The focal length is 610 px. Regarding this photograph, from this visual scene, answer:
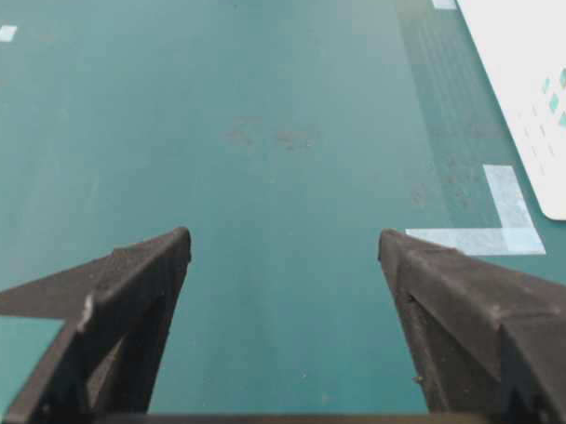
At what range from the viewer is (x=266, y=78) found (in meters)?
0.400

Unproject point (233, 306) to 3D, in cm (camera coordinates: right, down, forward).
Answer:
(-2.3, 4.5, 28.4)

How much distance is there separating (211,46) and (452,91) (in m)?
0.166

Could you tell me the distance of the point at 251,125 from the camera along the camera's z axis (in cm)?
36.9

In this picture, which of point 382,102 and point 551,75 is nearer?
point 551,75

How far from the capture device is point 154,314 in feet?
0.431

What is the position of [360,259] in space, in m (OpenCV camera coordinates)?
(0.040, 0.024, 0.309)

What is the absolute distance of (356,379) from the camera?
0.265 meters

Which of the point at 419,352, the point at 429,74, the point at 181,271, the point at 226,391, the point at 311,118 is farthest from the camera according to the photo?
the point at 429,74

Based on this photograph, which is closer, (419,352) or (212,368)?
(419,352)

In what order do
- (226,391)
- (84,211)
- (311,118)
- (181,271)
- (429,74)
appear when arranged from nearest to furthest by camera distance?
(181,271), (226,391), (84,211), (311,118), (429,74)

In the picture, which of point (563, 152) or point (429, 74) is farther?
point (429, 74)

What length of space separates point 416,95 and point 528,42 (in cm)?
7.5

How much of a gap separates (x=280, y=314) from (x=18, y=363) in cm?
21.0

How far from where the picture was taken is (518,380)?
3.38 inches

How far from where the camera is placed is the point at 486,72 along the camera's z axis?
423mm

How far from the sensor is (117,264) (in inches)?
4.61

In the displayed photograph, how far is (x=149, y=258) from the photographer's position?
12.2 centimetres

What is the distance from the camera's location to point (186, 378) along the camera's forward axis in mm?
258

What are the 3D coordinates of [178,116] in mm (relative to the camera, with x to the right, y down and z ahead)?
(-64, -58, 367)

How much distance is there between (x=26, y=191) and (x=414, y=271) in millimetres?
251

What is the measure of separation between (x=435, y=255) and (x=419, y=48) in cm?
34.4

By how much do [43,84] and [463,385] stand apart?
1.107ft
